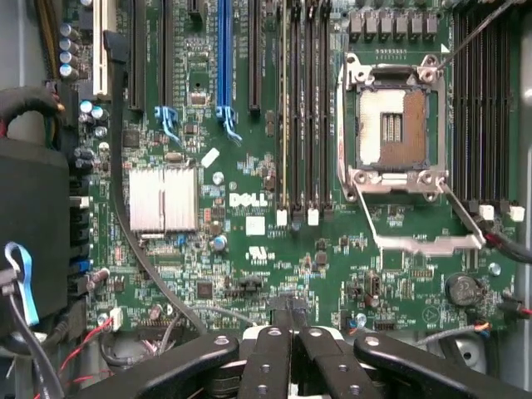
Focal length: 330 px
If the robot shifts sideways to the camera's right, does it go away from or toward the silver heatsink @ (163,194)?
away from
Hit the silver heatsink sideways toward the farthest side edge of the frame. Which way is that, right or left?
right
